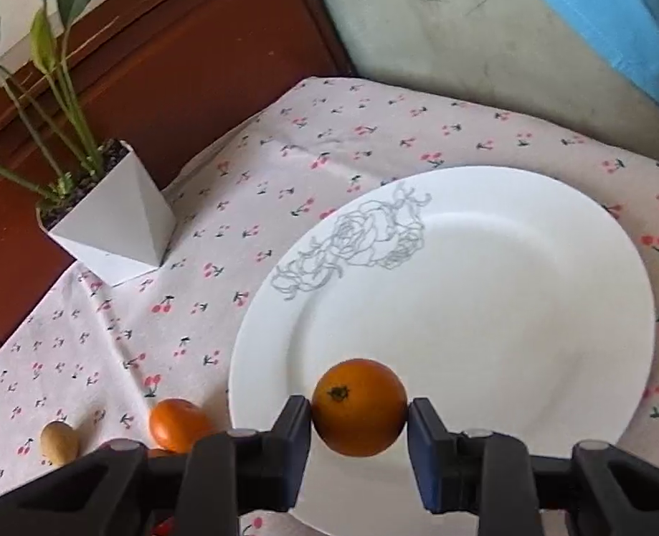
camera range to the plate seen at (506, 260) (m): 0.254
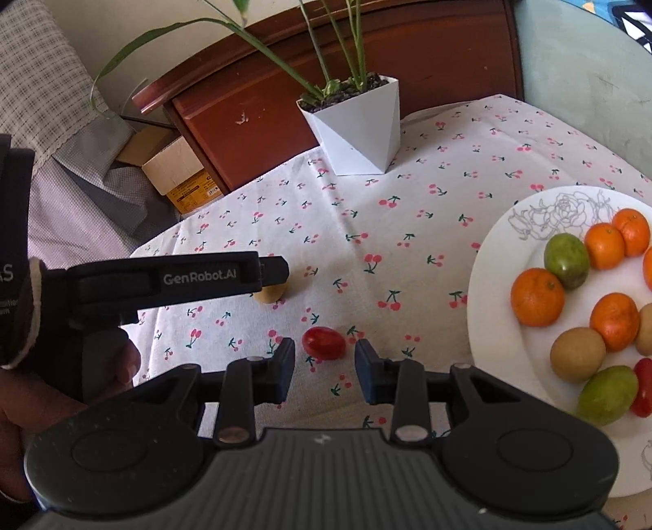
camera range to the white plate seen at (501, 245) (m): 0.164
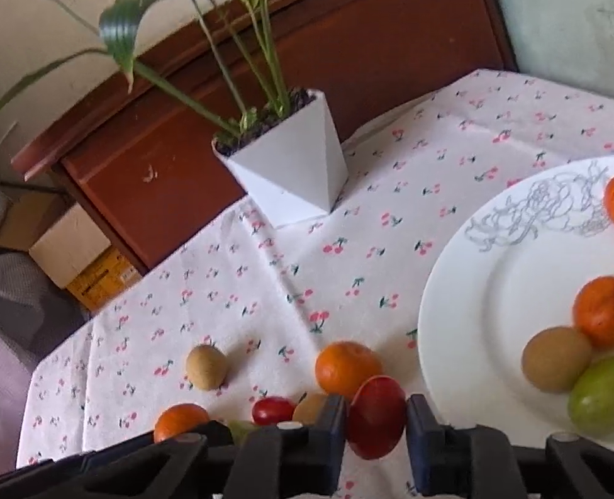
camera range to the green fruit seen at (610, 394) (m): 0.133
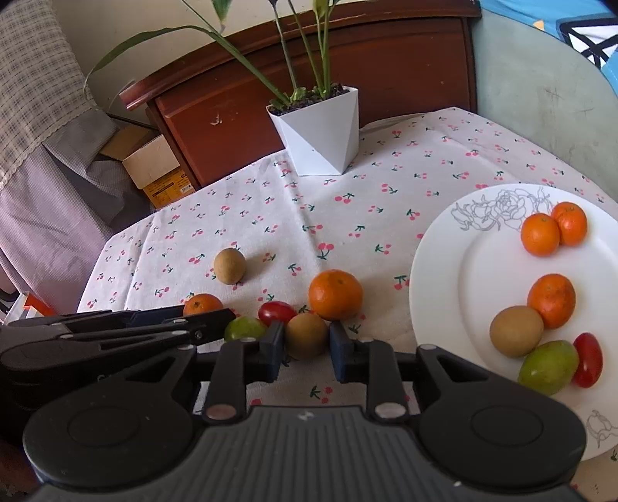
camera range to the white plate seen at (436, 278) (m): 0.161
